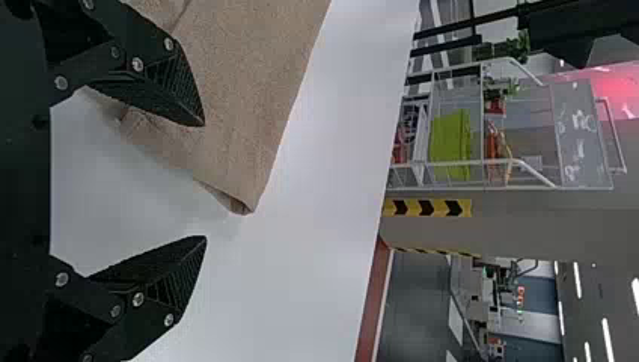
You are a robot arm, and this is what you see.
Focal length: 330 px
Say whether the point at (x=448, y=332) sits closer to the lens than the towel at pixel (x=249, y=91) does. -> no
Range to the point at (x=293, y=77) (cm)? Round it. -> 37 cm
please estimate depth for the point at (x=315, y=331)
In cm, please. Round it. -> 44 cm
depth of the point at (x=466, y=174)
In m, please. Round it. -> 1.74 m
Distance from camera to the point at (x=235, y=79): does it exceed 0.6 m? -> no
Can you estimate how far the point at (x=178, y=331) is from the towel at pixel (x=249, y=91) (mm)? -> 217 mm
